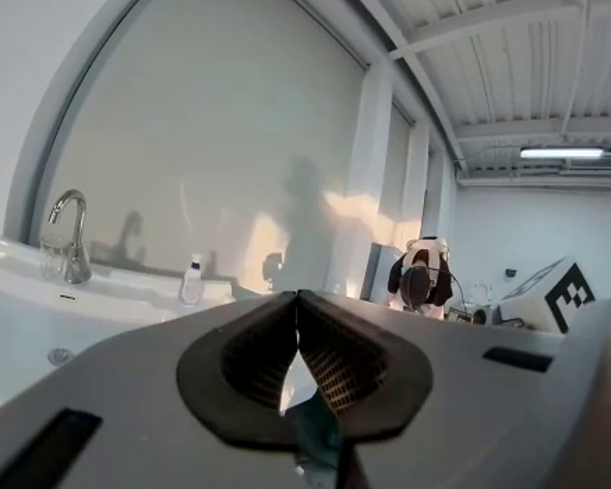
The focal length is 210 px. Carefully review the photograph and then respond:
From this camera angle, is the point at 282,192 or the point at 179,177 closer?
the point at 179,177

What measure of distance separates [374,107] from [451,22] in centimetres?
95.7

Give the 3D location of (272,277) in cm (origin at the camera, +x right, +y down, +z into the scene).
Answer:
(-16.9, 17.7, 110.5)

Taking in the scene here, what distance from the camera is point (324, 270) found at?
1.381 m

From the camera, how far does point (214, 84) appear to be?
2.192ft

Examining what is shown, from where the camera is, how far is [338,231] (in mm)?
1405

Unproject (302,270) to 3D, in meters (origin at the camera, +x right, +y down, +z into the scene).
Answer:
(-0.020, 0.155, 1.241)

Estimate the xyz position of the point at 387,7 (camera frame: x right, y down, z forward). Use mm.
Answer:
(647, -1693, 876)

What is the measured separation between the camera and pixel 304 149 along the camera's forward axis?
107.3cm

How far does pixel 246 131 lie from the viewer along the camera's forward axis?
82.5 cm

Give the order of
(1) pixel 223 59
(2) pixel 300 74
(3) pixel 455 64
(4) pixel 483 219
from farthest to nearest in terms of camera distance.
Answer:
(4) pixel 483 219, (3) pixel 455 64, (2) pixel 300 74, (1) pixel 223 59

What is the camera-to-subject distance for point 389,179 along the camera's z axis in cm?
179.7

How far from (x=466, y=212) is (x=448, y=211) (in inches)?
30.20

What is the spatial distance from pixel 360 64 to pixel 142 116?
5.365 ft

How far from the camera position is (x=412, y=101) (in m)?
1.660

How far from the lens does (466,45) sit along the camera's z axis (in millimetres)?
1015

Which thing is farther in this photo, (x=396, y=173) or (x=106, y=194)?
(x=396, y=173)

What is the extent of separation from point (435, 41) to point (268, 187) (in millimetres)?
1685

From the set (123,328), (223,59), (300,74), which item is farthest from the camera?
(300,74)

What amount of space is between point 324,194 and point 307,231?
0.841ft

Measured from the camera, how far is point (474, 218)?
10.165ft

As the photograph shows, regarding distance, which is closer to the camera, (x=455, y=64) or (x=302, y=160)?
(x=302, y=160)

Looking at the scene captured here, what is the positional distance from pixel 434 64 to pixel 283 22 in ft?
5.183
